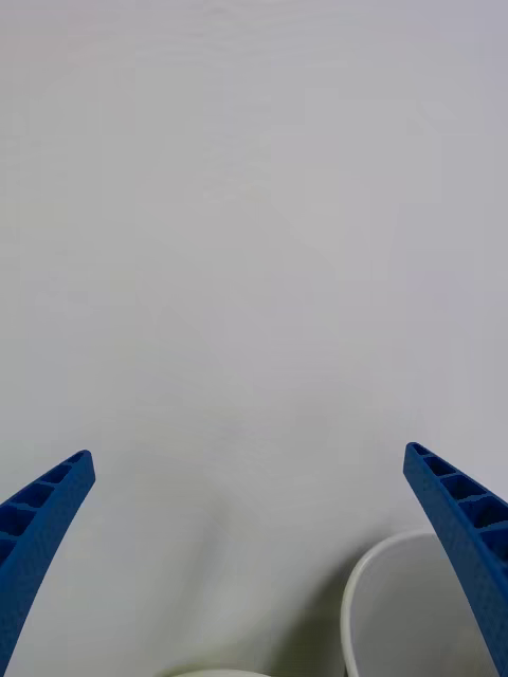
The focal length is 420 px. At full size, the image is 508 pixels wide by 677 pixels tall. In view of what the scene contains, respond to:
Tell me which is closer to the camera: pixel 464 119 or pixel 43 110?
pixel 43 110

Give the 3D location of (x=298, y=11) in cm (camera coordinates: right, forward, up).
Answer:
(3.3, 29.5, 23.6)

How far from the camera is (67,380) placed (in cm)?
24.1

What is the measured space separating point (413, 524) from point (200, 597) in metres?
0.19

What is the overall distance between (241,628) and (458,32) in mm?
499

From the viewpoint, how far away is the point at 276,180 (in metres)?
0.29

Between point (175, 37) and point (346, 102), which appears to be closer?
point (175, 37)

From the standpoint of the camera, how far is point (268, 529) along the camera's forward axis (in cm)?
29.2

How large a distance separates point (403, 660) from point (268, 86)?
1.532ft

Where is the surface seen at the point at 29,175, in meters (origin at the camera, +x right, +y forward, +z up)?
(-0.124, 0.229, 0.092)

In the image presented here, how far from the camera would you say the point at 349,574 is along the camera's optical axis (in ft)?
1.08

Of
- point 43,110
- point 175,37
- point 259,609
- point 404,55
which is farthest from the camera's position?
point 404,55

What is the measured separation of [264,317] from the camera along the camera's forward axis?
0.29 meters

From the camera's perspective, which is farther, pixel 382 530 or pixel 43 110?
pixel 382 530

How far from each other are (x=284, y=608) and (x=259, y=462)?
11.2cm

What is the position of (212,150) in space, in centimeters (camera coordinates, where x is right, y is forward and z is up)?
(-2.6, 27.2, 12.5)

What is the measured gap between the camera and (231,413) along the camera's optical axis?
0.916 ft

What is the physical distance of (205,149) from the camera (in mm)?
270

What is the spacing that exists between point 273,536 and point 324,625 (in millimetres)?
94

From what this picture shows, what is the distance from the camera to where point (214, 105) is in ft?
0.89

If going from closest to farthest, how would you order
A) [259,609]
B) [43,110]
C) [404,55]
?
[43,110] < [259,609] < [404,55]

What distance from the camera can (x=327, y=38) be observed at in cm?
30.3

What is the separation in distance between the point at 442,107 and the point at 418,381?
0.746 ft
